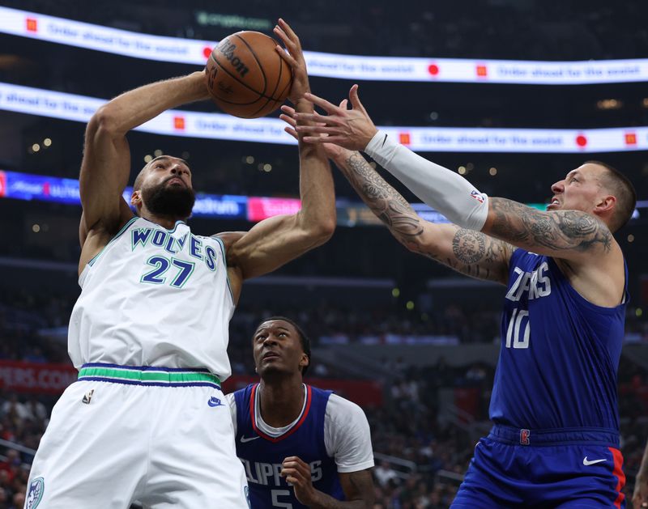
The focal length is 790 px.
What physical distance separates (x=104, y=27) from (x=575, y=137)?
54.2 feet

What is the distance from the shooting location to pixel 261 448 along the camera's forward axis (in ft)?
14.5

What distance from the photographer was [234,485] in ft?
9.90

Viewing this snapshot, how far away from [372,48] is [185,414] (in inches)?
1120

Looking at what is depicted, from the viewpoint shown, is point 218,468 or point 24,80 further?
point 24,80

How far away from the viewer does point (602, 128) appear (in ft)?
97.1

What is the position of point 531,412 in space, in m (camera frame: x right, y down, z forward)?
(0.88, 0.67, 3.36)

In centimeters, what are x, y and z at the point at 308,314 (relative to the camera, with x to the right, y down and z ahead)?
(-53, 202, 2675)

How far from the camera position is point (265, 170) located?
3089 cm

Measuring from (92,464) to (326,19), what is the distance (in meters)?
30.7

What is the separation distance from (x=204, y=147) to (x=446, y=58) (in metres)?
9.31

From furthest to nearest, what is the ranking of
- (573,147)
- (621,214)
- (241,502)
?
1. (573,147)
2. (621,214)
3. (241,502)

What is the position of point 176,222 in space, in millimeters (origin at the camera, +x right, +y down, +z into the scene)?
(-706, -155, 3795)

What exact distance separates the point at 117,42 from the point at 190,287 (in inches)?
938

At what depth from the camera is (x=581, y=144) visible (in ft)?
92.8

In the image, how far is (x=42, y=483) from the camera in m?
2.96

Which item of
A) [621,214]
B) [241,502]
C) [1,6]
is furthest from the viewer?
[1,6]

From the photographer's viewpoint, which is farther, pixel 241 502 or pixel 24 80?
pixel 24 80

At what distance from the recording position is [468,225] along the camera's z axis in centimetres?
331

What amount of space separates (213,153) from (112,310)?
1105 inches

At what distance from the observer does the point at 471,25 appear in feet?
105

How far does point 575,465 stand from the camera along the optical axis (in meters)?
3.22

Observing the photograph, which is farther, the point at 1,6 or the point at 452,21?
the point at 452,21
